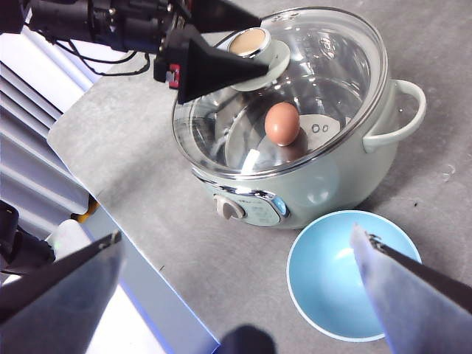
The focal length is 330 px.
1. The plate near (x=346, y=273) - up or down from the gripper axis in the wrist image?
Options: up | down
down
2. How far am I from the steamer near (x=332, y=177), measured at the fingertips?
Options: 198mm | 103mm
198mm
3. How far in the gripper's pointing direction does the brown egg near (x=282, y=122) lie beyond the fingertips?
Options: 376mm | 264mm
264mm
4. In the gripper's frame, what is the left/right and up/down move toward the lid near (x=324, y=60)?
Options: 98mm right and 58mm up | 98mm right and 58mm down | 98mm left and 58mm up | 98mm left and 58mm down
98mm right and 58mm up
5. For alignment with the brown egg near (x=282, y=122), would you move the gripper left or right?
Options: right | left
right
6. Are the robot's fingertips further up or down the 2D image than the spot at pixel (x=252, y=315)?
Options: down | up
up
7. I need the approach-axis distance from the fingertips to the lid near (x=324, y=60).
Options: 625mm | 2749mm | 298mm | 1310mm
298mm
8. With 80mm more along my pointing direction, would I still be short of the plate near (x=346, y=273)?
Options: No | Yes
Yes
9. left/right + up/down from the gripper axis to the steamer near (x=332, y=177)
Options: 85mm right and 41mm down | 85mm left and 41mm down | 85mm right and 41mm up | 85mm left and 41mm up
85mm right and 41mm down
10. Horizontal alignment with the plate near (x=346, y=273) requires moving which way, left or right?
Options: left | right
right
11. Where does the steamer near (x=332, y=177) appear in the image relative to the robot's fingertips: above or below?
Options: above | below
above
